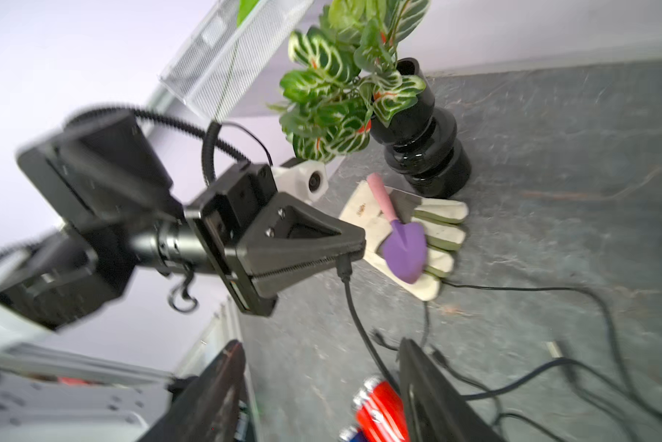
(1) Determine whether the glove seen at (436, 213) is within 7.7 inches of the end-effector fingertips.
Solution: nope
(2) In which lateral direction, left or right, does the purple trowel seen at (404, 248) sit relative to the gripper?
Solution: right
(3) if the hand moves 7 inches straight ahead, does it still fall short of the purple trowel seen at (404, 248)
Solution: yep
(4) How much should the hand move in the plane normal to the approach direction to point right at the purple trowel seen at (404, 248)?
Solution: right 5.0 inches / down 4.9 inches
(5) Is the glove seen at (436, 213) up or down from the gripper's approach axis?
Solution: down
